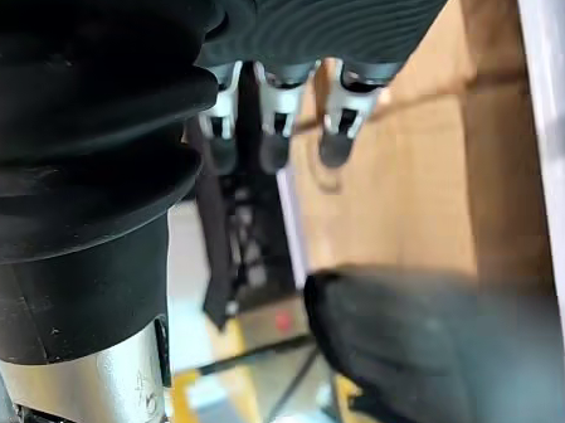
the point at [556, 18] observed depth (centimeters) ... 20.4
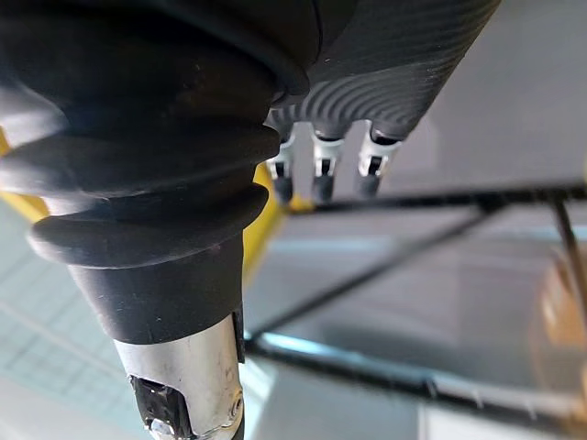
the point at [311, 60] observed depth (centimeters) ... 6.7
